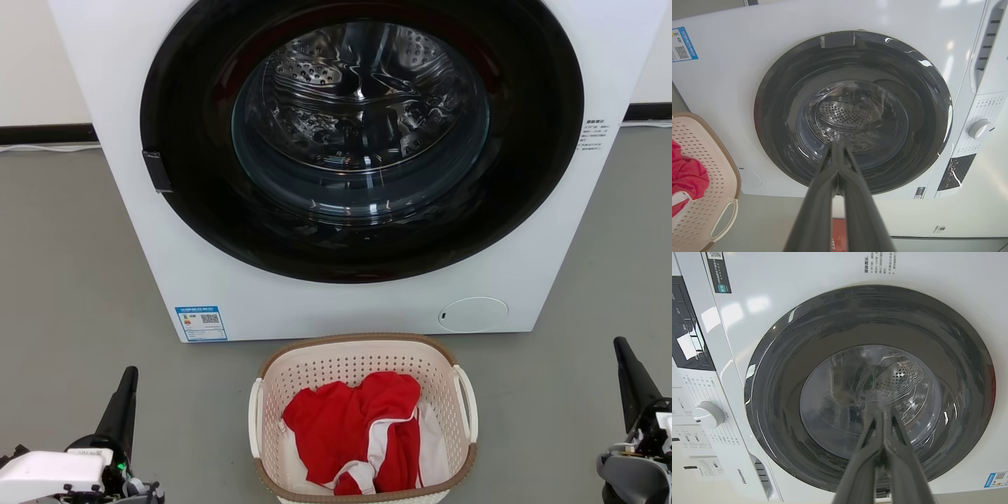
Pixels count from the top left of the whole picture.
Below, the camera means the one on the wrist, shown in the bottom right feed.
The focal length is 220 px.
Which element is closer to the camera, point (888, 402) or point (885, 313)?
point (885, 313)

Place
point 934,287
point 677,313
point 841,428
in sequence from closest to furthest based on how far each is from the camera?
point 934,287 < point 677,313 < point 841,428

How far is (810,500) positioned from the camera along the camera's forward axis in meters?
0.60

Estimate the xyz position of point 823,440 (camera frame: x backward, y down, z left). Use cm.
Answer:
(-49.8, 14.2, 3.6)

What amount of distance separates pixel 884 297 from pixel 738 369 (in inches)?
11.40

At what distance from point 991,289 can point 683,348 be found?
52.3 cm

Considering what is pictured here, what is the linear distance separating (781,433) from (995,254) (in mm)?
475

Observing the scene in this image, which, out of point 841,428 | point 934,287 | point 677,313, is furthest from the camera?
point 841,428

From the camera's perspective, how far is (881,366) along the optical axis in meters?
0.42

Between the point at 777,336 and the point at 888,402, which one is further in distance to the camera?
the point at 888,402

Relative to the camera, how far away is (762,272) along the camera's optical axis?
1.063 feet

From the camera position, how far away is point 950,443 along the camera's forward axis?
0.42 meters

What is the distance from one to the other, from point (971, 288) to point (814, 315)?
9.25 inches

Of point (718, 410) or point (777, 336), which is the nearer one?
point (777, 336)

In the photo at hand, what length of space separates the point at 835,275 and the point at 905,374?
0.23 meters

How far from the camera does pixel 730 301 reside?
1.172ft

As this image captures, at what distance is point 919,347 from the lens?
323 millimetres

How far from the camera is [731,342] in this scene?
393mm

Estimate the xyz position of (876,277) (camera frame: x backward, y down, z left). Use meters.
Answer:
(-0.296, -0.143, -0.052)

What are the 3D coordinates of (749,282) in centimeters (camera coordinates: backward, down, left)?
(-33.5, -13.8, 12.9)

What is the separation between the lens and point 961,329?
0.958 ft

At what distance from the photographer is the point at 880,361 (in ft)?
1.36

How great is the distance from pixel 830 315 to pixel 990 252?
0.795 feet
